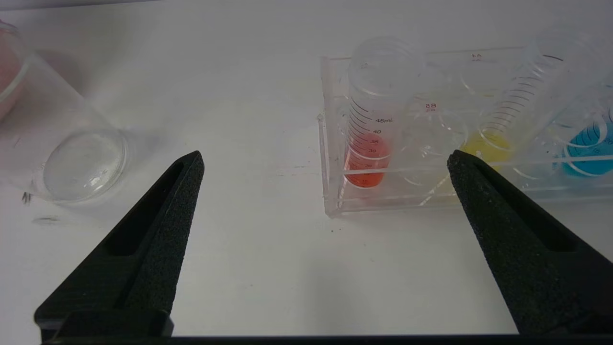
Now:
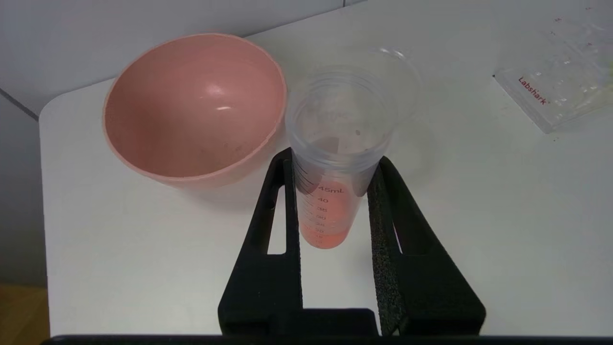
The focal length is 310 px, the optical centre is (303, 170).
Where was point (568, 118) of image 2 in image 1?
[375, 210]
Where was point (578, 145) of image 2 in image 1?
[362, 252]
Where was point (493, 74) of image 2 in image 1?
[322, 121]
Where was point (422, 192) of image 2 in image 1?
hidden
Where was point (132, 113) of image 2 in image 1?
out of view
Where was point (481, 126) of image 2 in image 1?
[256, 182]
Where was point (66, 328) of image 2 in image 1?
out of view
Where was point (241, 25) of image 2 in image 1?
out of view
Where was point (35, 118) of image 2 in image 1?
out of view
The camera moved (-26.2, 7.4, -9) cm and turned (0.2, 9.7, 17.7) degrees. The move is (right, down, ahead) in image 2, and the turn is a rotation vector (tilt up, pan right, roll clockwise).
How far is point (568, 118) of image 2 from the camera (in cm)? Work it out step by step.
Match in image 1: (375, 210)
Lens distortion: small
Without the rotation = (375, 210) rotated by (-0.2, -9.7, -17.7) degrees = (331, 195)
Shift in x = 331 - 568 = -237 px
Pixels from centre = 331 - 303 = 28 px
Depth = (focal length · move right - pixels from centre · move ahead) / shift = (310 · (-26.2) - 28 · (-9)) / (-237) = (-8122 - (-252)) / (-237) = -7870 / (-237) = 33.2 cm
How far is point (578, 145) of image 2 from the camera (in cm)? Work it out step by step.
Match in image 1: (362, 252)
Lens distortion: small
Without the rotation = (362, 252) rotated by (-0.2, -9.7, -17.7) degrees = (331, 238)
Shift in x = 331 - 578 = -247 px
Pixels from centre = 331 - 303 = 28 px
Depth = (focal length · move right - pixels from centre · move ahead) / shift = (310 · (-26.2) - 28 · (-9)) / (-247) = (-8122 - (-252)) / (-247) = -7870 / (-247) = 31.9 cm
